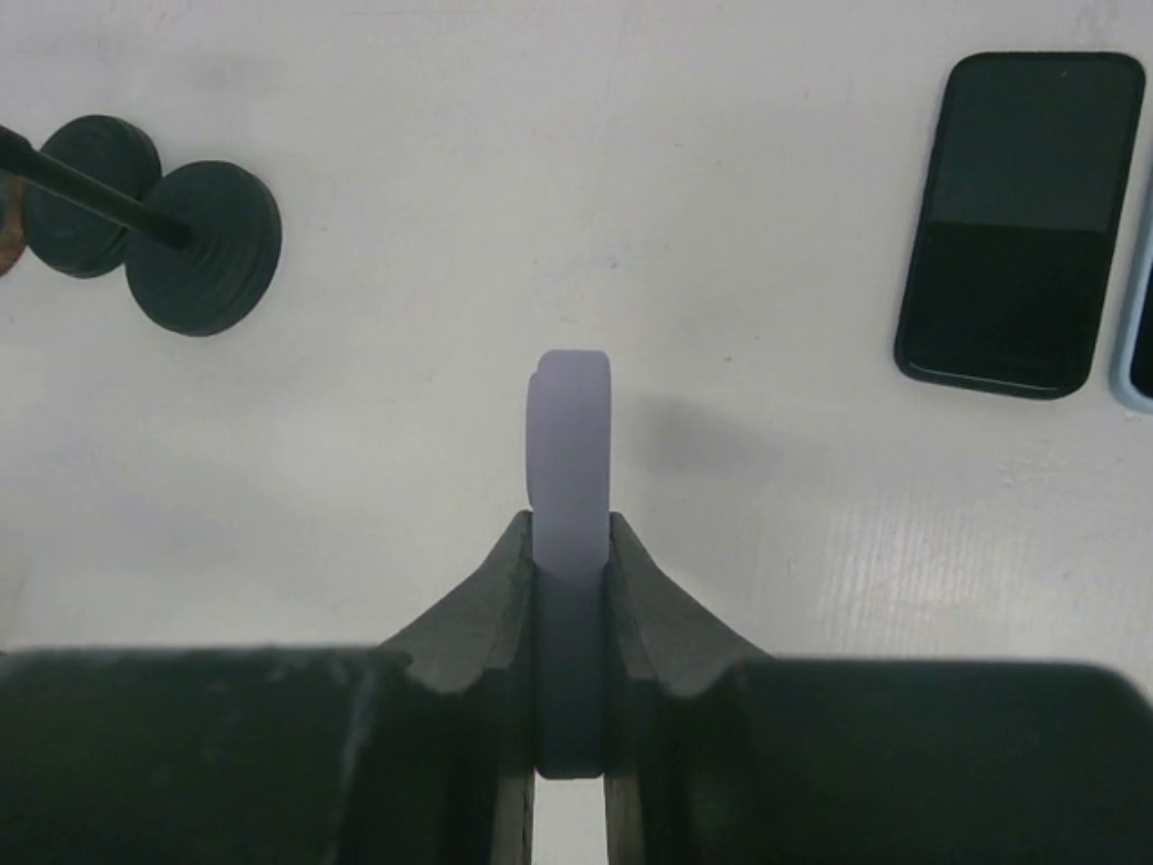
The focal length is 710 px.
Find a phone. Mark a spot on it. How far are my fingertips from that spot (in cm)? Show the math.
Where the fingertips would meet: pixel (572, 525), depth ≈ 14.9 cm
Phone: pixel (1002, 305), depth ≈ 29.8 cm
Ahead = object depth − fingertip depth = 29.8 − 14.9 = 14.9 cm
Right of the fingertips ≈ 18.3 cm
Down from the fingertips ≈ -7.6 cm
Straight-line distance = √(ahead² + right² + down²) = √(14.9² + 18.3² + (-7.6)²) = 24.8 cm
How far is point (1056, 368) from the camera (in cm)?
28.9
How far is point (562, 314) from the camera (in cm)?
36.9
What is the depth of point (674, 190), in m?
0.358
